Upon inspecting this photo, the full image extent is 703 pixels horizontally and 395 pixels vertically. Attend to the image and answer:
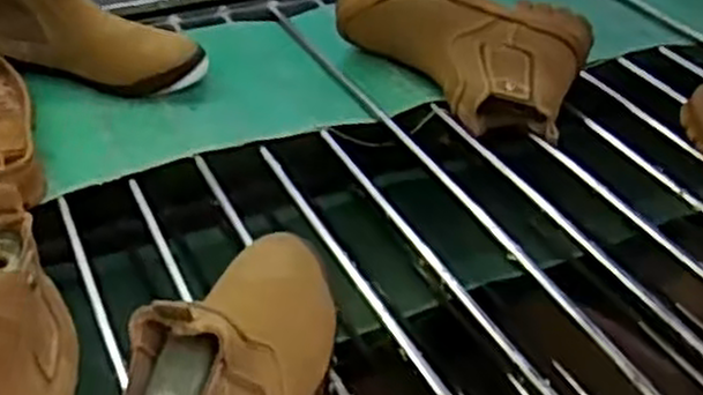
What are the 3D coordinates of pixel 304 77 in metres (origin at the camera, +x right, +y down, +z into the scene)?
(-0.055, -0.140, 1.005)

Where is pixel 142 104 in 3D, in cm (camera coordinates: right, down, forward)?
(-23.1, -10.3, 94.7)

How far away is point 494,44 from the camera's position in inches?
37.61

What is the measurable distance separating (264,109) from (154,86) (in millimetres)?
128

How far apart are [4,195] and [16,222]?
2.1 centimetres

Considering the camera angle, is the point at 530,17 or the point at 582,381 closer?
the point at 530,17

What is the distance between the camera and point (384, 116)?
953 millimetres

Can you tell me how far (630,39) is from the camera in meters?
1.125

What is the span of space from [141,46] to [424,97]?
0.323 meters

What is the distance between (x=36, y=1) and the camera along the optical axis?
91.7cm

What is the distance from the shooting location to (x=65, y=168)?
2.786 ft

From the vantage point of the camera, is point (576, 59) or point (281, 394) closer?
point (281, 394)

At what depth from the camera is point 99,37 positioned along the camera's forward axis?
0.933 m

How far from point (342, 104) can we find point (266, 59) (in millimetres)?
132

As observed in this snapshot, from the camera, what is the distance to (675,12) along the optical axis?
3.962 feet

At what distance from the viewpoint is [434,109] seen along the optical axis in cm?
97.5

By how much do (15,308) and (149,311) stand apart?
0.309ft

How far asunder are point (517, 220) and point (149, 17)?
619 mm

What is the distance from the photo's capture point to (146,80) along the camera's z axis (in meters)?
0.949

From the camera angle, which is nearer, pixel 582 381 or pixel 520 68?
pixel 520 68

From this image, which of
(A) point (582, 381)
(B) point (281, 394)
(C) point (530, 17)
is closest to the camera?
(B) point (281, 394)

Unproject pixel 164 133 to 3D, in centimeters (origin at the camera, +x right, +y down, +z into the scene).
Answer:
(-19.6, -6.7, 90.0)

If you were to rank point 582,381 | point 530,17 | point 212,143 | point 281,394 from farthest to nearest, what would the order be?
point 582,381 → point 530,17 → point 212,143 → point 281,394
